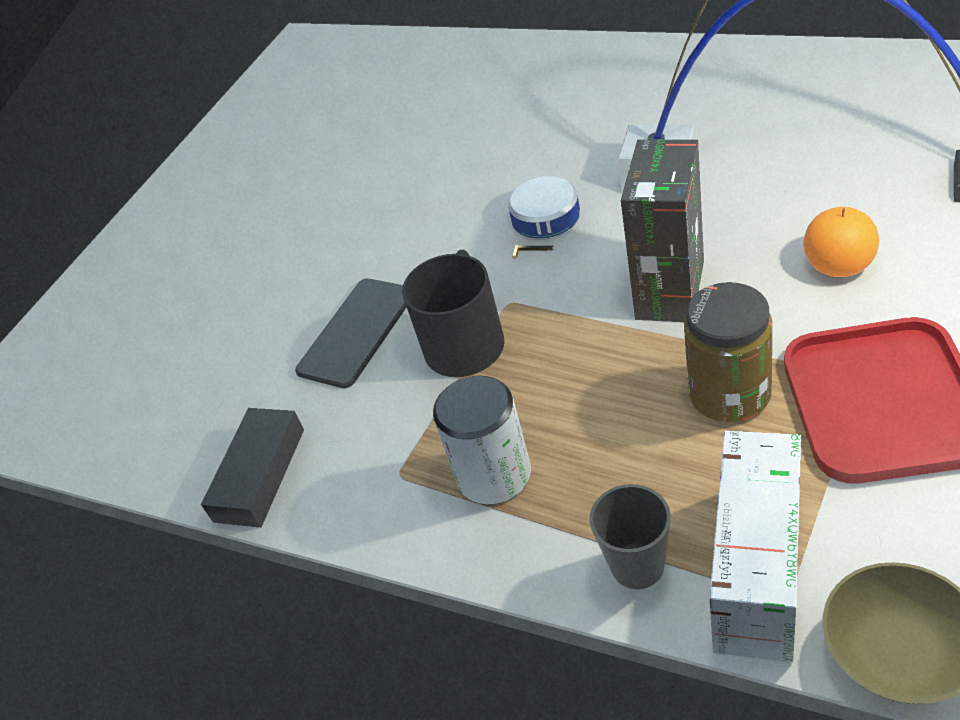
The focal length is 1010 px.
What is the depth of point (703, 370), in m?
0.929
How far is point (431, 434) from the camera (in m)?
1.038
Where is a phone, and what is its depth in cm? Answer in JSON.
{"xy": [353, 334], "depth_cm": 115.4}
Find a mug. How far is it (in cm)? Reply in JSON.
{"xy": [460, 329], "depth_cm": 103.4}
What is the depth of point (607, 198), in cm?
124.2
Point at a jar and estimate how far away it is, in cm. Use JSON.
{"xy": [729, 351], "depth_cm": 89.8}
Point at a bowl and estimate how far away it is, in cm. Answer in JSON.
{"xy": [897, 631], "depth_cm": 80.0}
